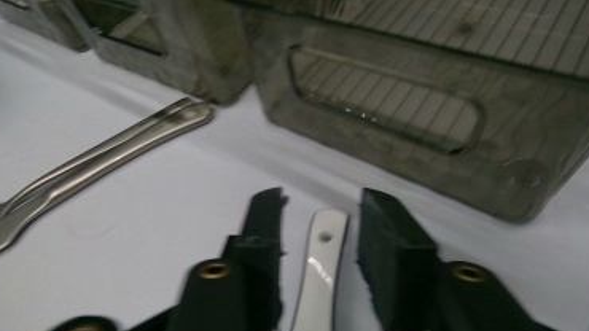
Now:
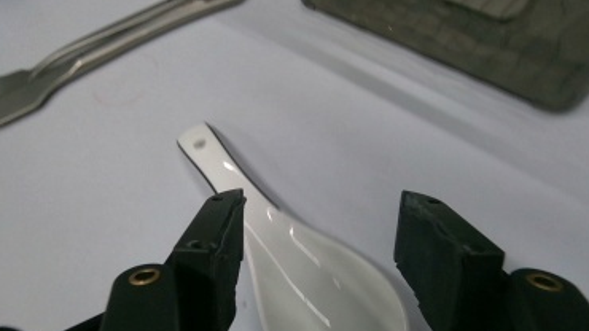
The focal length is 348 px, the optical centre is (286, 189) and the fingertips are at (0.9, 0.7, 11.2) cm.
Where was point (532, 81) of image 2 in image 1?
[489, 198]
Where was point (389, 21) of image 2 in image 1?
[348, 137]
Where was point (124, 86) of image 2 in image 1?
[99, 216]
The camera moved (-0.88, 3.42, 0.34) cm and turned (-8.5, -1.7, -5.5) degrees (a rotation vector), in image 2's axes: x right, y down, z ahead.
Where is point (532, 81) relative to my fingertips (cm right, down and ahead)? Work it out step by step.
Same point in image 1: (489, 198)
Lens distortion: small
With the camera's turn undone = (489, 198) rotated by (8.5, 1.7, 5.5) degrees = (504, 166)
Parallax in y = 166 - 81 = 85 px
Pixels from centre = 166 - 189 = -23 px
Depth = (focal length · move down - pixels from centre · move ahead) / parallax = (348 · 3.42 - (-23) · 0.34) / 85 = (1190.16 - (-7.82)) / 85 = 1197.98 / 85 = 14.1 cm
Right of the camera = (x - centre x) · depth / focal length = (532 - 286) · 14.1 / 348 = 10.0 cm
Down from the camera = (y - centre y) · depth / focal length = (81 - 189) · 14.1 / 348 = -4.4 cm
Offset = (right, down, depth) - fingertips = (10.0, -4.4, 14.1) - (0.9, 0.7, 11.2) = (9.1, -5.1, 2.9) cm
Is that point where the fingertips would close? no
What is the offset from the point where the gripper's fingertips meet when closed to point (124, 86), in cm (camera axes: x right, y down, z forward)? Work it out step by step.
Same point in image 1: (99, 216)
Lens distortion: small
With the camera's turn undone = (99, 216) rotated by (8.5, 1.7, 5.5) degrees = (112, 147)
Parallax in y = 147 - 86 = 61 px
Pixels from centre = 147 - 189 = -42 px
Depth = (focal length · move down - pixels from centre · move ahead) / parallax = (348 · 3.42 - (-42) · 0.34) / 61 = (1190.16 - (-14.28)) / 61 = 1204.44 / 61 = 19.7 cm
Right of the camera = (x - centre x) · depth / focal length = (124 - 286) · 19.7 / 348 = -9.2 cm
Down from the camera = (y - centre y) · depth / focal length = (86 - 189) · 19.7 / 348 = -5.8 cm
Offset = (right, down, depth) - fingertips = (-9.2, -5.8, 19.7) - (0.9, 0.7, 11.2) = (-10.1, -6.5, 8.5) cm
Is that point where the fingertips would close? no
